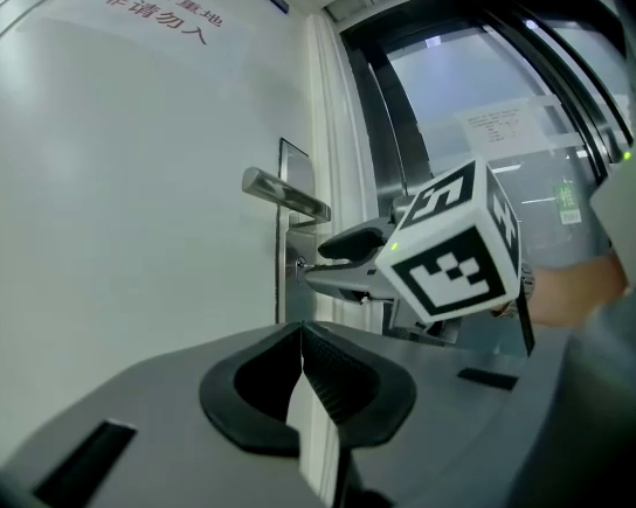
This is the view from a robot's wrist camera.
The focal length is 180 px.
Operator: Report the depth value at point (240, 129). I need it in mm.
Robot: 179 mm.
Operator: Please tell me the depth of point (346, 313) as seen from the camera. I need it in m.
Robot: 0.298 m.
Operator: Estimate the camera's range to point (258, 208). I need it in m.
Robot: 0.205 m.
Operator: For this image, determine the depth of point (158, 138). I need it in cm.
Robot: 10.4 cm.
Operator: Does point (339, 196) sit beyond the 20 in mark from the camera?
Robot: No.
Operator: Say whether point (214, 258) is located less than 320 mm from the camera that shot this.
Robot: Yes.
